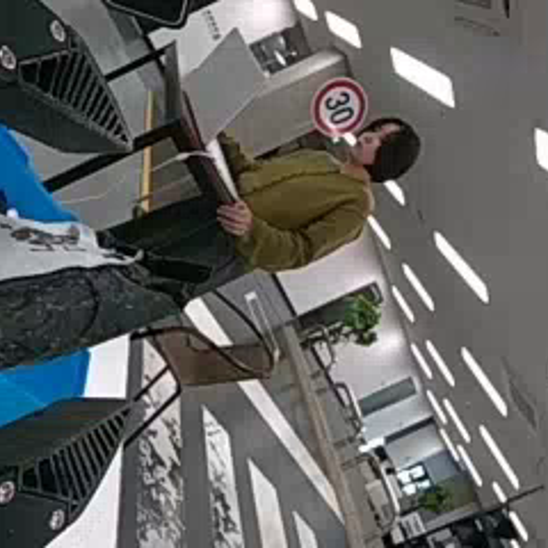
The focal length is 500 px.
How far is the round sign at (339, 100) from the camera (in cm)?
370.8
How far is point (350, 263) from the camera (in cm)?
958.9
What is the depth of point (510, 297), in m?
4.83
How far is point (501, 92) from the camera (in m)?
3.48
